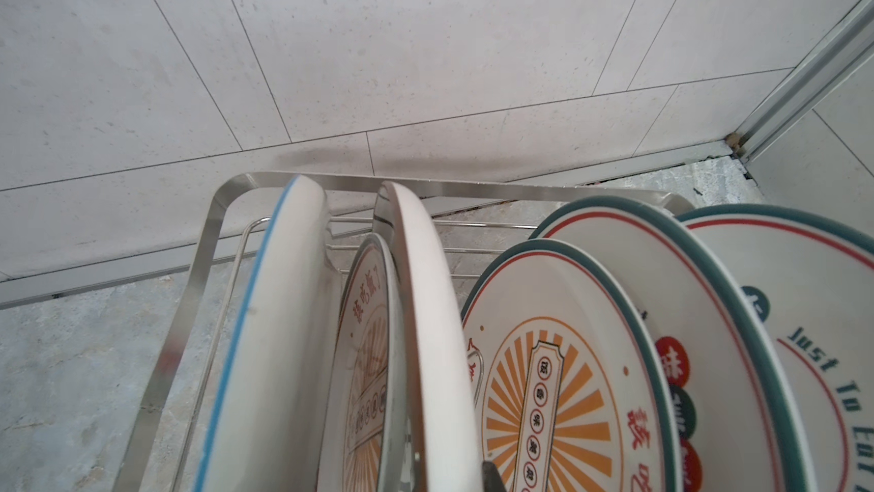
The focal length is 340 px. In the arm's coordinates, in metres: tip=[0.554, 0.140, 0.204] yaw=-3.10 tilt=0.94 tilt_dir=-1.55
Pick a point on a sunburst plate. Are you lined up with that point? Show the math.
Sunburst plate: at (555, 424)
Where the gripper would land if lowered straight down: (444, 484)
Error right in the image ≈ 0.055 m
Error up in the image ≈ 0.022 m
Image right, in the arm's axes = (cos(yaw), sin(yaw)) = (cos(-3.10), sin(-3.10)) = (-0.999, -0.042)
Image up, in the arm's axes = (-sin(yaw), cos(yaw)) = (0.042, -0.999)
Move = error right × image right + error up × image up = 0.055 × (-0.999, -0.042) + 0.022 × (0.042, -0.999) = (-0.054, -0.024) m
Goal = tip + move = (0.554, 0.140) + (-0.054, -0.024) = (0.500, 0.116) m
Length of the move = √((-0.054)² + (-0.024)²) = 0.059 m
Lined up (within 0.02 m)? 0.059 ≥ 0.02, so no
